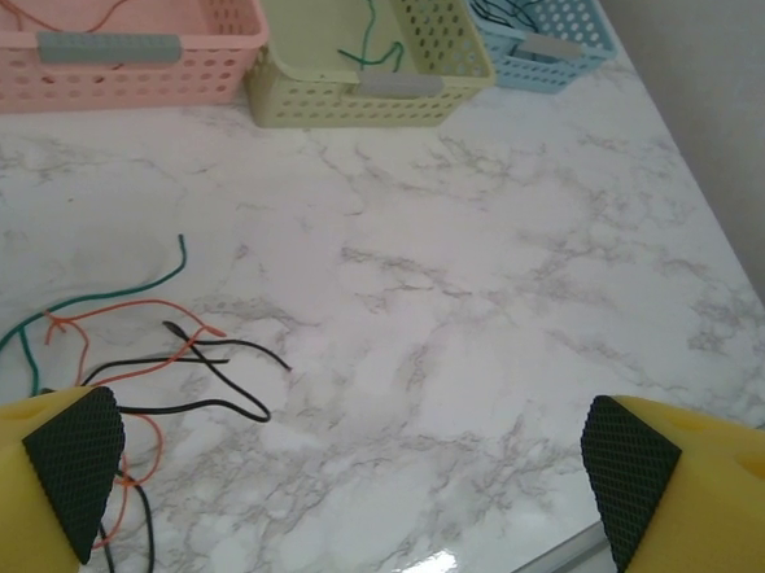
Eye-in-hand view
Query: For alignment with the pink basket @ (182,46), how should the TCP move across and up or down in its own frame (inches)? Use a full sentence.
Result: The in-plane displacement from the gripper axis to the pink basket @ (182,46) amounts to 4.4 inches left and 1.4 inches up.
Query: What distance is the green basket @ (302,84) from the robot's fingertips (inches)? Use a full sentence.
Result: Measured from the fingertips, the green basket @ (302,84) is 12.7 inches away.
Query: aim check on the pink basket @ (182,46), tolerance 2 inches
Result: no
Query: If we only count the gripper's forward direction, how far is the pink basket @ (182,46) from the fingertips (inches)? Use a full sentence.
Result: Only counting the approach direction, the pink basket @ (182,46) is forward of the fingertip plane by 10.8 inches.
